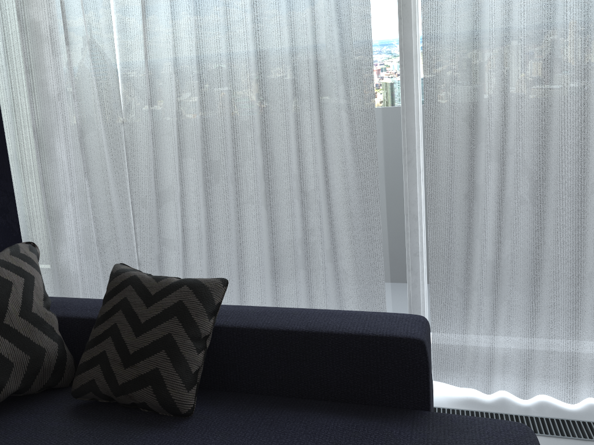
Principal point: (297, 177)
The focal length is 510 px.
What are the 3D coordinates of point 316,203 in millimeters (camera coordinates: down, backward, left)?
(111, -2109, -80)

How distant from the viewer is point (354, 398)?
1452 millimetres

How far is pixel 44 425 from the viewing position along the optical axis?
138 cm

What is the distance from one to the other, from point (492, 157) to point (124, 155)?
154cm

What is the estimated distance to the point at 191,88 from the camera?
2.20m

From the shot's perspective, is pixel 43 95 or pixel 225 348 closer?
pixel 225 348

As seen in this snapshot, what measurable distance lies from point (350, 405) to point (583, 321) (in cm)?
95

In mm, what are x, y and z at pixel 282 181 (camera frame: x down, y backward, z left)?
(18, -2116, 61)

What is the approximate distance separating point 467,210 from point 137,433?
1.27 meters

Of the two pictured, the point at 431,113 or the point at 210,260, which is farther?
the point at 210,260

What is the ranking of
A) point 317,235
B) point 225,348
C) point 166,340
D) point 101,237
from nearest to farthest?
point 166,340 < point 225,348 < point 317,235 < point 101,237

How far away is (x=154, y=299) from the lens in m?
1.51

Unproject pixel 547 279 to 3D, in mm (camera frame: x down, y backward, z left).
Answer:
(369, -1839, -898)

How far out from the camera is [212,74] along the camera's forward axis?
83.4 inches

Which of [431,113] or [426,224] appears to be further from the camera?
[426,224]

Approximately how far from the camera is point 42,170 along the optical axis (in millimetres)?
2368

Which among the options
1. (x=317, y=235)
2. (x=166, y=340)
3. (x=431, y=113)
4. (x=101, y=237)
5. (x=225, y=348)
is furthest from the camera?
(x=101, y=237)

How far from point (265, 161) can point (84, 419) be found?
3.57ft

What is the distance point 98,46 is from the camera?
2.25 meters

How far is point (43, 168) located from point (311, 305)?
138 cm

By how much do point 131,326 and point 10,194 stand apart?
1340mm

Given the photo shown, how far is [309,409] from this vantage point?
141 cm

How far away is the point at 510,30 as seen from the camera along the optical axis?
175 cm
